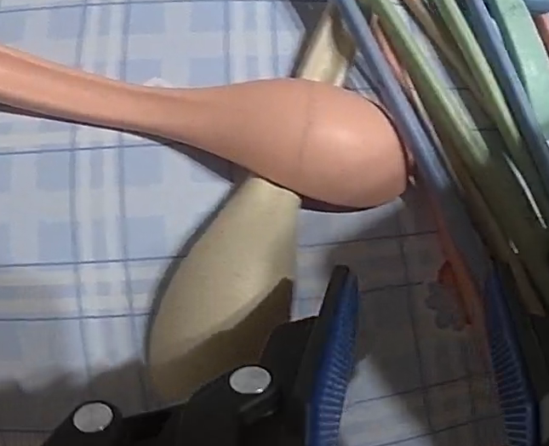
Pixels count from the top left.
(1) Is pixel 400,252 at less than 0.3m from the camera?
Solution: yes
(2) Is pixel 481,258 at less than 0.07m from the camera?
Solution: no
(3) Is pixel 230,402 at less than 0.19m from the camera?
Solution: yes
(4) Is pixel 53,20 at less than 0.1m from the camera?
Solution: no
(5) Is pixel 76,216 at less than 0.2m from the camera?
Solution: yes
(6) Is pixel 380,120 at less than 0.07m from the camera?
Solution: no
